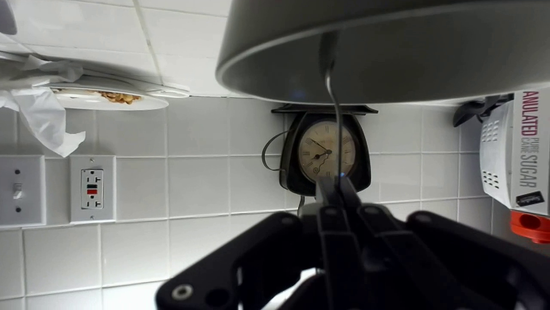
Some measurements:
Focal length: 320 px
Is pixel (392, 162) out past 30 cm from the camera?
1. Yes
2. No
1.
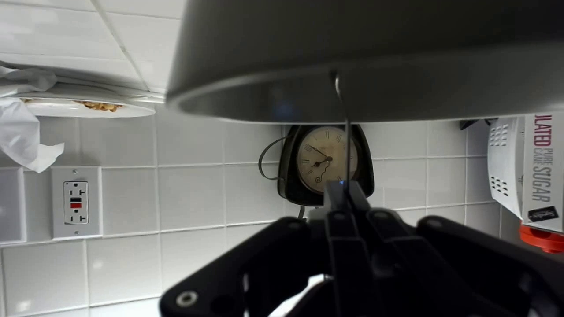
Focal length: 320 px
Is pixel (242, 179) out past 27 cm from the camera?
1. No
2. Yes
2.
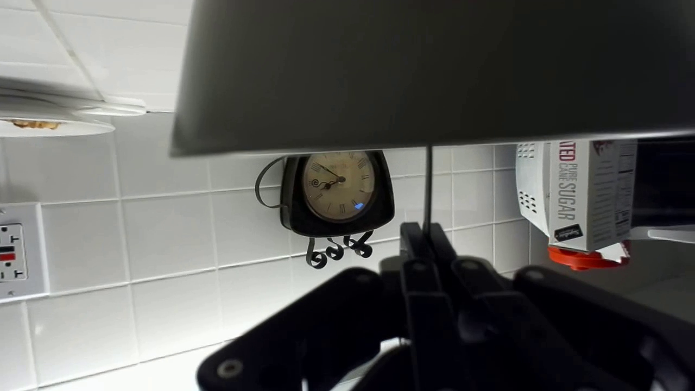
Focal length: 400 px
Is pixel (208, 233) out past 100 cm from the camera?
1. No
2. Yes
1.
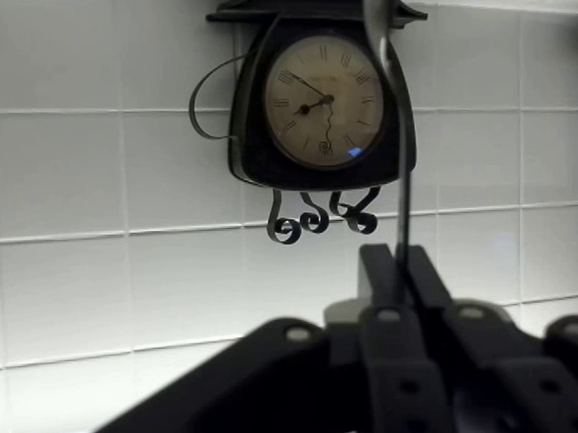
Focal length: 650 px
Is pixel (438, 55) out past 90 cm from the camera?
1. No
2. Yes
1.
